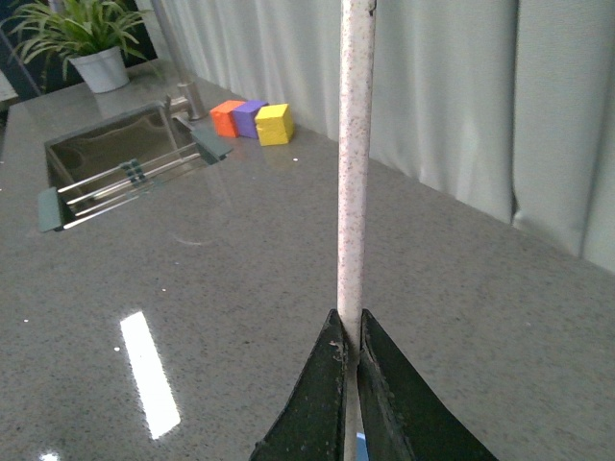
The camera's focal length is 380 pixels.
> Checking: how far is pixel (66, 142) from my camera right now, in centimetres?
About 111.0cm
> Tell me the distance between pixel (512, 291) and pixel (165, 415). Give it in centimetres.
About 37.5cm
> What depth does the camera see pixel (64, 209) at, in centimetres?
About 79.2cm
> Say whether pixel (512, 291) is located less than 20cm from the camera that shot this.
No
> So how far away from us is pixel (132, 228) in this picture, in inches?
About 25.8in
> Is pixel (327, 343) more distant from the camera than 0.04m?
Yes
